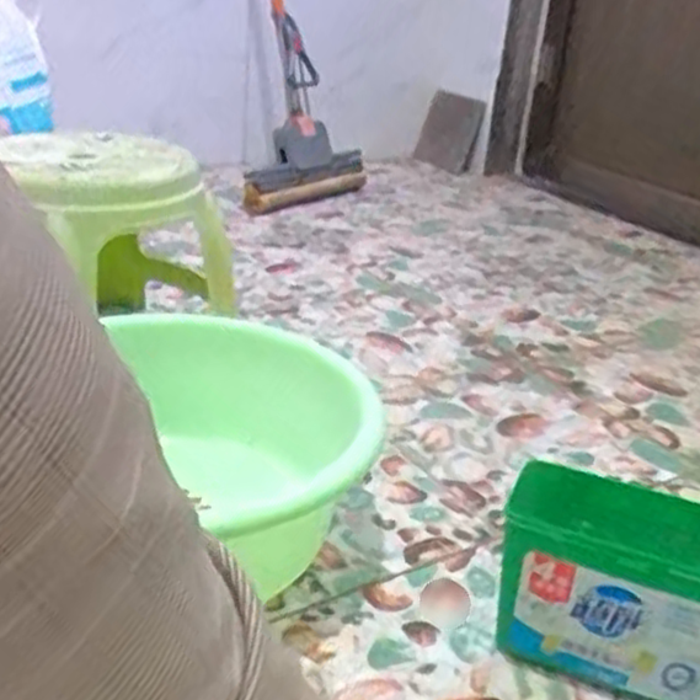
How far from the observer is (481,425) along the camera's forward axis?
1.039 metres

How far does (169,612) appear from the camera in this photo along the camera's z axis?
0.206 meters

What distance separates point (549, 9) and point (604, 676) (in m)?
1.997

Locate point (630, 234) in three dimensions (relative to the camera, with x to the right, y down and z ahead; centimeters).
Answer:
(60.1, -24.8, 186.6)

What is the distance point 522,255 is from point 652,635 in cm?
115.1

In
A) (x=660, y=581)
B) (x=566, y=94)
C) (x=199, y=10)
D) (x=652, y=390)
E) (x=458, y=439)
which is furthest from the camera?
(x=566, y=94)

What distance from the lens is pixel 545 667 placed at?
667 mm

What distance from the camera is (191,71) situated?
198.4cm

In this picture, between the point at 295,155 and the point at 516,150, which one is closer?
the point at 295,155

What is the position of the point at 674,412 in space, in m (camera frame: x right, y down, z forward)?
(0.405, 0.078, 1.092)

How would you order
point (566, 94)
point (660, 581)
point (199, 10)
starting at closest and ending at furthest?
point (660, 581) → point (199, 10) → point (566, 94)

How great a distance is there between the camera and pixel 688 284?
5.083 feet

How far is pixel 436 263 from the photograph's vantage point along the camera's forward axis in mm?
1633

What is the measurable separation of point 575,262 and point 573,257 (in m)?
0.039

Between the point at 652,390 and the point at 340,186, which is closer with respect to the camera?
the point at 652,390

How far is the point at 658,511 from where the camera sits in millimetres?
659

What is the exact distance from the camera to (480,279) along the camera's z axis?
5.076 feet

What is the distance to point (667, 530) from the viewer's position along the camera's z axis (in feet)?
2.098

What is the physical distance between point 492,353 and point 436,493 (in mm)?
397

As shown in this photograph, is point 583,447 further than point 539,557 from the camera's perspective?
Yes

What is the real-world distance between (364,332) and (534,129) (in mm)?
1304

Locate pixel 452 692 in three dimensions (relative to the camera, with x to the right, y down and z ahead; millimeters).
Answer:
(75, 252, 652)

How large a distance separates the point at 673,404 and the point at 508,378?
211 millimetres
